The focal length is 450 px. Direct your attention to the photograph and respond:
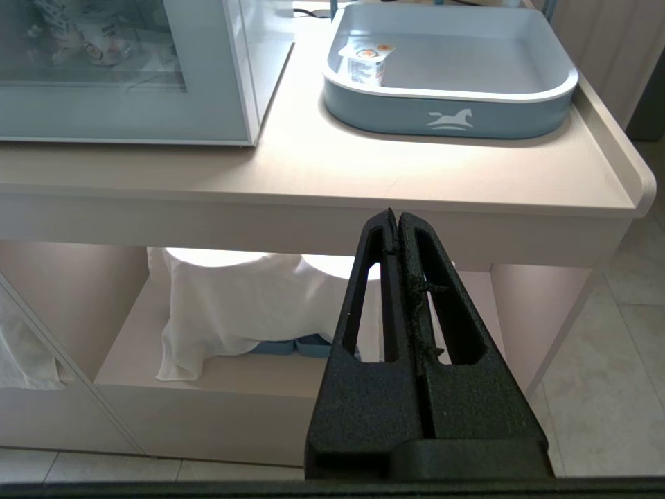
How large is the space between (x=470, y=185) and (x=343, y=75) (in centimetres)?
24.4

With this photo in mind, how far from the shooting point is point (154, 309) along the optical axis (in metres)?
1.003

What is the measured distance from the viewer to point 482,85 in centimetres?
66.8

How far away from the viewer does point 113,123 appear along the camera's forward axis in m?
0.535

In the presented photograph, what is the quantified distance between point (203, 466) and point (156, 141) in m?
0.919

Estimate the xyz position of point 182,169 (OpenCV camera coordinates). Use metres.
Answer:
(-0.173, -0.092, 0.530)

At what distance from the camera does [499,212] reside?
0.479 m

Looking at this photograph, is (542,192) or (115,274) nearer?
(542,192)

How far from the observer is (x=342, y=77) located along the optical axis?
569 mm

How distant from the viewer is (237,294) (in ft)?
2.618

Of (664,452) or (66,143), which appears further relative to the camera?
(664,452)

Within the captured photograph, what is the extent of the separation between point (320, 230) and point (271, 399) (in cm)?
47.7

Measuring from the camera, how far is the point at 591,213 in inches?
18.45

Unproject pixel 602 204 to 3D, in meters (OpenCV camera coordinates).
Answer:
(0.290, -0.048, 0.464)

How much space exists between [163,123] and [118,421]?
76.9cm

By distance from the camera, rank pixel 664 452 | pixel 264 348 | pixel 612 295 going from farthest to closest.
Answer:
pixel 612 295 → pixel 664 452 → pixel 264 348

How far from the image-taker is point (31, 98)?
51.9 centimetres

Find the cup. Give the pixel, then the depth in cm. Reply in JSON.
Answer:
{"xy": [364, 62], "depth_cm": 59.4}
